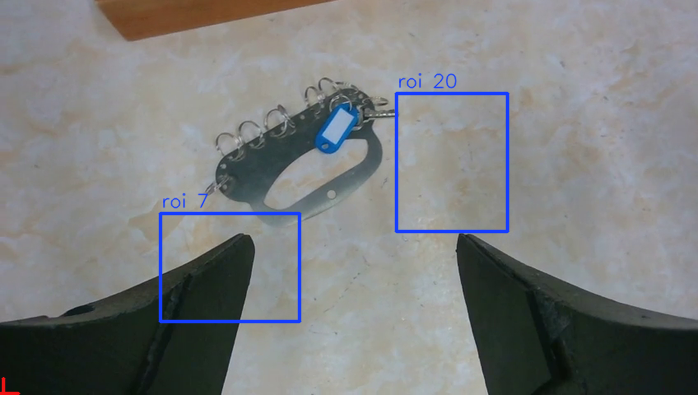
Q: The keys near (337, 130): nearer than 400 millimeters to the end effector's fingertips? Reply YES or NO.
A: YES
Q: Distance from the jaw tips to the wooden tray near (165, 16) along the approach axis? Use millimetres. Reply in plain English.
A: I'd say 213 millimeters.
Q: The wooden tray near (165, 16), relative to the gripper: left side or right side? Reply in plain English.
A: Left, as far as I can tell.
